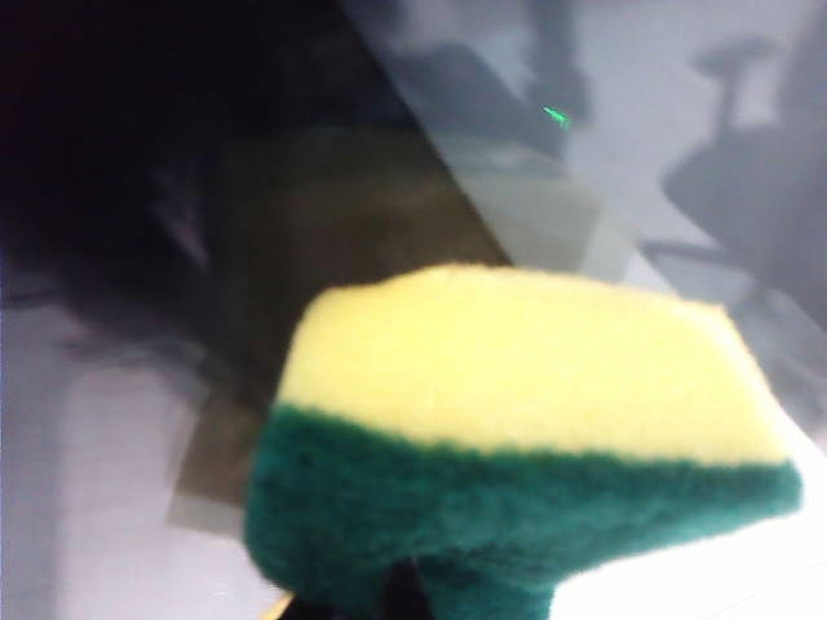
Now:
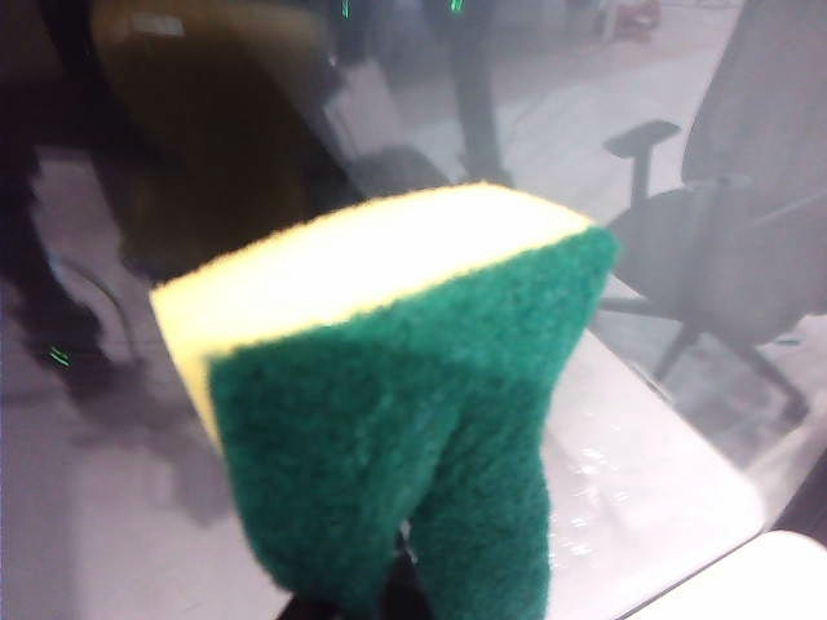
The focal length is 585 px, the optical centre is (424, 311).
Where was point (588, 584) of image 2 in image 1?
[654, 590]
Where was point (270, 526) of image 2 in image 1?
on the gripper
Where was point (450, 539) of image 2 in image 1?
moved
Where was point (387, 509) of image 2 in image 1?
moved
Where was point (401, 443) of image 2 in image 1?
moved
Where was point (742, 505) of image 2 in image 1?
out of view
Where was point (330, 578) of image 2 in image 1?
on the gripper
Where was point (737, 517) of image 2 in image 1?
out of view
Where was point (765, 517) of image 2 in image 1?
out of view
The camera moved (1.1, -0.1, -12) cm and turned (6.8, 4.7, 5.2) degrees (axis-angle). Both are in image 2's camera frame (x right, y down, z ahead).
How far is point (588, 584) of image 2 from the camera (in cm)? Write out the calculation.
Match in image 1: (654, 590)
Lens distortion: small
With the camera's turn undone = (654, 590) rotated by (-6.8, -4.7, -5.2) degrees = (641, 649)
Shift in y = 649 - 584 = 65 px
Pixels from centre = 649 - 311 = 338 px
Depth = (focal length · move down - pixels from centre · move ahead) / shift = (585 · (-0.1) - 338 · (-12)) / 65 = (-58.5 - (-4056)) / 65 = 3997.5 / 65 = 61.5 cm
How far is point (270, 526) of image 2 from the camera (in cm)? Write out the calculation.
Match in image 1: it moves with the camera, so can't triangulate
Depth ≈ 7.8 cm
